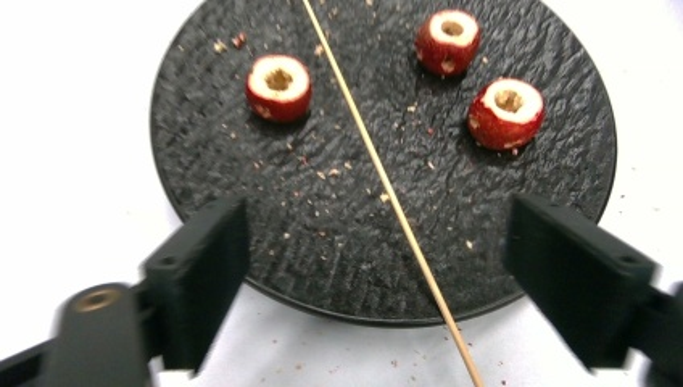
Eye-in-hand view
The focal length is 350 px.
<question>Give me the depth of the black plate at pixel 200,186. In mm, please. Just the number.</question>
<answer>140</answer>
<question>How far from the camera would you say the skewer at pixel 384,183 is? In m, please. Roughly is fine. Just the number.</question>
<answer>0.15</answer>
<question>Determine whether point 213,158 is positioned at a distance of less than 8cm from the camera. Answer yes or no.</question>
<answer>no</answer>
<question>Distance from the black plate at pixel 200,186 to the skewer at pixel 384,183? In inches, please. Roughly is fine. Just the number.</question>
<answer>3</answer>
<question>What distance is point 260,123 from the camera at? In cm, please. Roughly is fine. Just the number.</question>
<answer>16</answer>
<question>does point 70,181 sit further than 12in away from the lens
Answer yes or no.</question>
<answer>no</answer>
